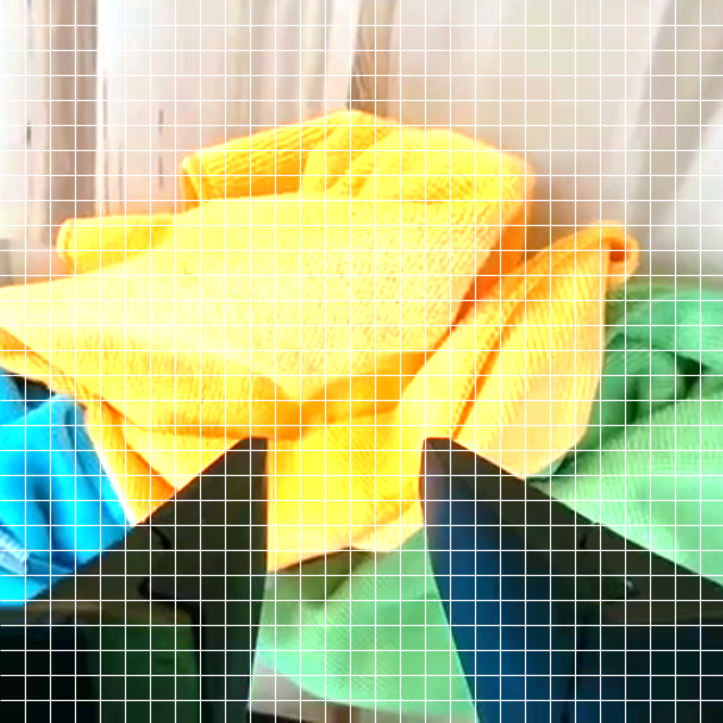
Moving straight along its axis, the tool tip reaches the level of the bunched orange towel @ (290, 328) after 9.8 cm.
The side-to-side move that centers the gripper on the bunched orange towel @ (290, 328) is 1.2 cm to the left.
